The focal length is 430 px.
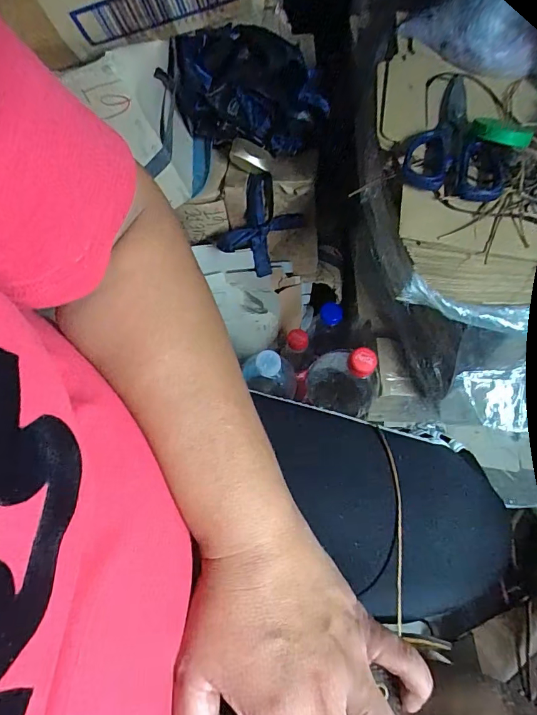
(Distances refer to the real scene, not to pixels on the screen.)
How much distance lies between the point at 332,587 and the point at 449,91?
1.473 feet

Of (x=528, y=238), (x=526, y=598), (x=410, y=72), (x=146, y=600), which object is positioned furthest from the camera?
(x=526, y=598)

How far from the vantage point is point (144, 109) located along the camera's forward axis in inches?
16.05

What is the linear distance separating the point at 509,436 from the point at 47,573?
779 mm

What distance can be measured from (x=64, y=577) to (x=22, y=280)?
12.3 cm

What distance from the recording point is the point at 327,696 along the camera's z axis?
20.0 centimetres

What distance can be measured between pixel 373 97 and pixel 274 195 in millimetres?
141

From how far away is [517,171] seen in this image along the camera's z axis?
1.210ft

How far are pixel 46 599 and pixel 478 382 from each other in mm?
374

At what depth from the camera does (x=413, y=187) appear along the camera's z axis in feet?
1.21

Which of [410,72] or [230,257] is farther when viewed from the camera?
[230,257]

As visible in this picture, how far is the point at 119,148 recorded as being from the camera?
0.733 feet

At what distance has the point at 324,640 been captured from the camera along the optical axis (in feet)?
0.70

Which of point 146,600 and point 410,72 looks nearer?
point 146,600

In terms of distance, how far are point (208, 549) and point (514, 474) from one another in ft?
2.22

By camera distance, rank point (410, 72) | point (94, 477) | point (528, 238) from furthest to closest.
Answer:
point (410, 72) > point (528, 238) > point (94, 477)

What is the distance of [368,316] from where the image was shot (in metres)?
0.61

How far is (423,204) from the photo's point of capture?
360mm

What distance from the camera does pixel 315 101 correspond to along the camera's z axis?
19.22 inches

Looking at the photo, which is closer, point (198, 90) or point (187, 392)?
point (187, 392)

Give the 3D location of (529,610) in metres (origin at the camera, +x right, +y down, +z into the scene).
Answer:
(0.335, 0.326, 0.559)

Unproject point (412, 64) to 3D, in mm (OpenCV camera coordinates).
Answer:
(148, -301, 447)

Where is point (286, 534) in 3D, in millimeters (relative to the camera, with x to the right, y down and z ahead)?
(10, 94, 230)
